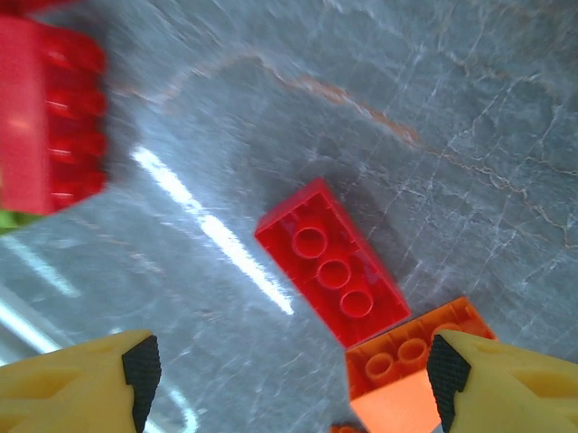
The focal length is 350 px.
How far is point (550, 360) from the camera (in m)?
0.073
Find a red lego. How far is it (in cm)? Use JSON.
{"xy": [52, 104], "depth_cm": 11.5}
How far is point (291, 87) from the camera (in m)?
0.137
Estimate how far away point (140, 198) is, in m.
0.154
